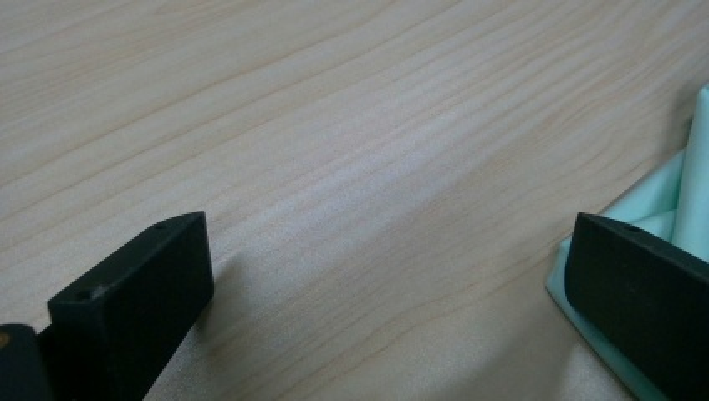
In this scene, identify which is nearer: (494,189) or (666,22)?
(494,189)

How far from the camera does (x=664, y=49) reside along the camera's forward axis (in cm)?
13.8

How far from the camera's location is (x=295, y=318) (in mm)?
94

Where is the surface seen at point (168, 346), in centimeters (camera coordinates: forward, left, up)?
(6.9, 3.6, -2.8)

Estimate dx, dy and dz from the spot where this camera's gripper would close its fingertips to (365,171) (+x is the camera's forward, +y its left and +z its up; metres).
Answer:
(0.006, 0.001, 0.005)

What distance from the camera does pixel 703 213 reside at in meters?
0.088

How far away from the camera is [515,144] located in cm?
11.8

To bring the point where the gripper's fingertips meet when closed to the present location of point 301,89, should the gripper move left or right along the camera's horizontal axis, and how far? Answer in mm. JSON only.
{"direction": "left", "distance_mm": 23}

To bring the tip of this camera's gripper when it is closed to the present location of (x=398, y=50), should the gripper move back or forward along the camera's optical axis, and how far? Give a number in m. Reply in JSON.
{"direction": "forward", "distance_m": 0.031}

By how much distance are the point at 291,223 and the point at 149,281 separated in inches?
1.81

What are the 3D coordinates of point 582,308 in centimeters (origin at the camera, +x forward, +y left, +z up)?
(8.0, -5.0, -2.4)

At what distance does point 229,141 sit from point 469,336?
0.092 metres

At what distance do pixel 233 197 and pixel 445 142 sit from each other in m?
0.069

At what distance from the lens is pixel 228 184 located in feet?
0.365

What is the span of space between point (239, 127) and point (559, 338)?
0.367 ft

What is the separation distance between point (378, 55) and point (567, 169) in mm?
77

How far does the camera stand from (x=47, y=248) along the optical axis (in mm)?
102

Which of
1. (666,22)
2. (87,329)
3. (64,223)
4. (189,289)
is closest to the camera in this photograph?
(87,329)

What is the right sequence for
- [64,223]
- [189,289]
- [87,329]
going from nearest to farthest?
[87,329]
[189,289]
[64,223]

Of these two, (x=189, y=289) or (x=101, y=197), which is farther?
(x=101, y=197)

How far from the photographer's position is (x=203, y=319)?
0.093 metres

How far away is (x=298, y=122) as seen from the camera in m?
0.122

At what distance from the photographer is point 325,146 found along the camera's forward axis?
4.64 inches

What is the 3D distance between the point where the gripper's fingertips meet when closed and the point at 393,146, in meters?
0.018

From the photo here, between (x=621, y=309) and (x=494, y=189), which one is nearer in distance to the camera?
(x=621, y=309)

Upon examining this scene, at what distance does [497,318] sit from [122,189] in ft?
0.375

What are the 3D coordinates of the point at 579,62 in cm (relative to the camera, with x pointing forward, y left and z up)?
(13.5, -8.4, 5.2)
